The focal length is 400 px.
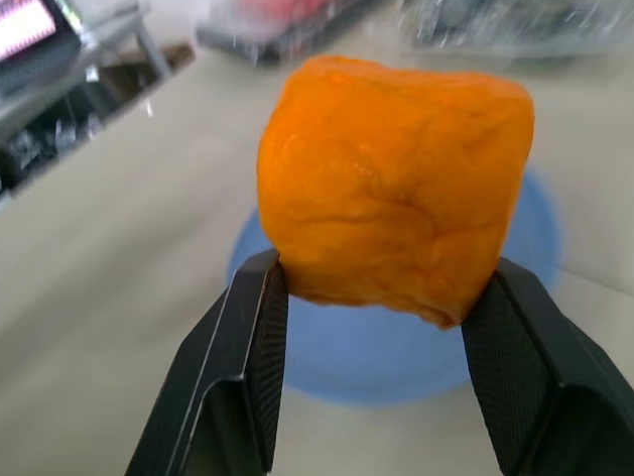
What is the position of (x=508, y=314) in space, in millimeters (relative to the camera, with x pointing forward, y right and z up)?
(69, 33, -13)

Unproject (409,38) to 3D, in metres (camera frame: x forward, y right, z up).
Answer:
(0.381, 0.089, 0.192)

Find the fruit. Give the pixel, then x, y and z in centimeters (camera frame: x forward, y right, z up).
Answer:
[393, 188], at (6.9, 1.3, 0.9)

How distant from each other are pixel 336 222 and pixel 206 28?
2.037 feet

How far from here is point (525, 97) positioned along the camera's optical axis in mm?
73

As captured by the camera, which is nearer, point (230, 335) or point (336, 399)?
point (230, 335)

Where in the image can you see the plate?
(398, 348)

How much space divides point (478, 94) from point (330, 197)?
0.033 metres

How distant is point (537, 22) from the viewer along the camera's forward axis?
30.8 centimetres

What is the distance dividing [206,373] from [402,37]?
40.4cm

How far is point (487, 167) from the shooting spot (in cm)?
6.9

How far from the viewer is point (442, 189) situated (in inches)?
2.72

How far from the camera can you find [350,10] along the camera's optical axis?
0.519 metres

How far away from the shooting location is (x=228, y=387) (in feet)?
0.195

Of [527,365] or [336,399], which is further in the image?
[336,399]

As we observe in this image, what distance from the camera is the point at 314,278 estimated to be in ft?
0.268

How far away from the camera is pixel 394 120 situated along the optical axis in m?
0.070
